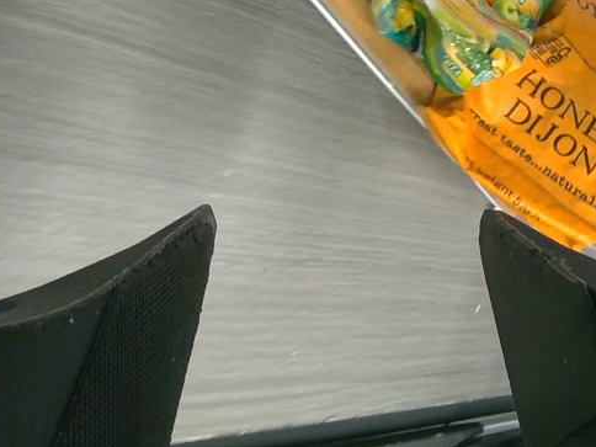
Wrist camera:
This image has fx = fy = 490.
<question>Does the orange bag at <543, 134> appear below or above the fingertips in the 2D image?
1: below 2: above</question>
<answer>2: above</answer>
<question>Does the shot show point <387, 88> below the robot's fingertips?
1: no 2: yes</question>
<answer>1: no</answer>
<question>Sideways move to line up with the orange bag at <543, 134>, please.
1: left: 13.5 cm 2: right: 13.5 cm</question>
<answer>2: right: 13.5 cm</answer>
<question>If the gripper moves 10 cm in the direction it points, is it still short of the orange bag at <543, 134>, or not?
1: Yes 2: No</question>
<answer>1: Yes</answer>
